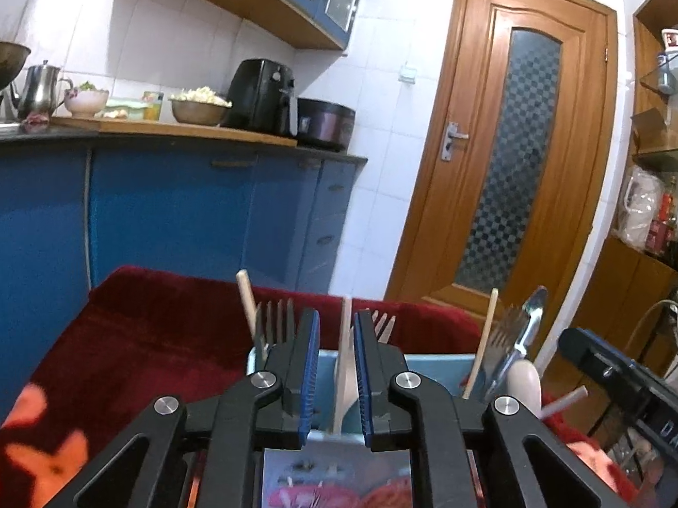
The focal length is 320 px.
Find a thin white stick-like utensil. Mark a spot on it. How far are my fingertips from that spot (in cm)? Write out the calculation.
Where the fingertips would meet: pixel (338, 318), depth ≈ 13.1 cm
Thin white stick-like utensil: pixel (244, 286), depth ≈ 15.5 cm
Ahead = object depth - fingertip depth = 15.5 - 13.1 = 2.4 cm
Right of the fingertips ≈ -4.8 cm
Down from the fingertips ≈ -0.9 cm
Distance = √(ahead² + right² + down²) = √(2.4² + (-4.8)² + (-0.9)²) = 5.4 cm
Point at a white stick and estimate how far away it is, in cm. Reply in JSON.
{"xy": [579, 393], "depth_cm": 15.6}
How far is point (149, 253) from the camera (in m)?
0.57
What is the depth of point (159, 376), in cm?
23.8
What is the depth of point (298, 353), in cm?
9.5
